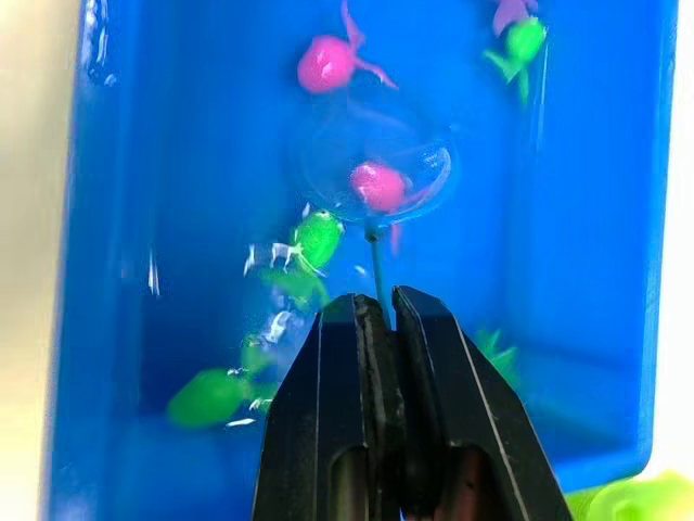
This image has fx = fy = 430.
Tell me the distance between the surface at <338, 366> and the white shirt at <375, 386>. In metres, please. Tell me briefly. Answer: I don't see the white shirt anywhere in the frame.
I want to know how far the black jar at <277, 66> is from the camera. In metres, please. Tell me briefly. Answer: I don't see a black jar.
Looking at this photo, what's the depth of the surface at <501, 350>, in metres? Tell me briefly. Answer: The depth of the surface at <501, 350> is 0.205 metres.
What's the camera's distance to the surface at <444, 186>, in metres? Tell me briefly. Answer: The distance between the lens and the surface at <444, 186> is 0.190 metres.
